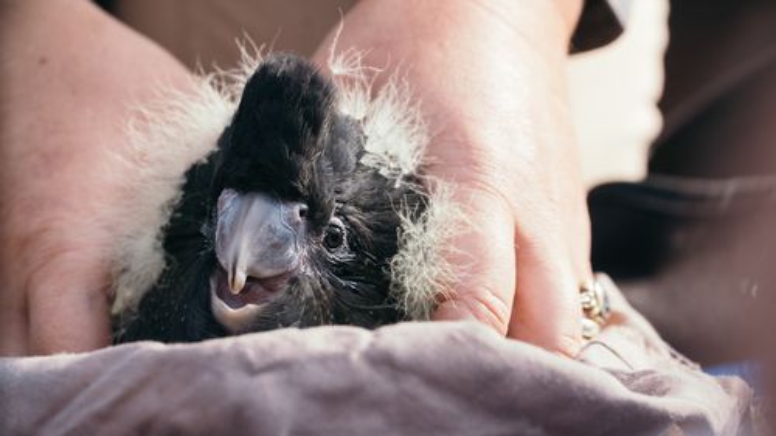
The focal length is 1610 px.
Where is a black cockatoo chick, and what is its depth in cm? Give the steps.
Position in the image: (283, 210)
Endpoints: (118, 262), (416, 163)
Span in pixels = √((416 - 118)² + (262 - 163)²) = 314 px
Physical span ≈ 9.1 cm
Depth = focal length · physical span / span in pixels = 1610 · 9.1 / 314 = 46.7 cm
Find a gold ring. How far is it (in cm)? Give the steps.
Position in the image: (593, 307)
Endpoints: (592, 337), (593, 280)
Span in pixels = √((593 - 592)² + (337 - 280)²) = 57 px
Physical span ≈ 1.8 cm
Depth = focal length · physical span / span in pixels = 1610 · 1.8 / 57 = 50.8 cm
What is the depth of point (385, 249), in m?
0.478
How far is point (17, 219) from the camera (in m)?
0.532
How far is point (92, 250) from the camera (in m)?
0.518
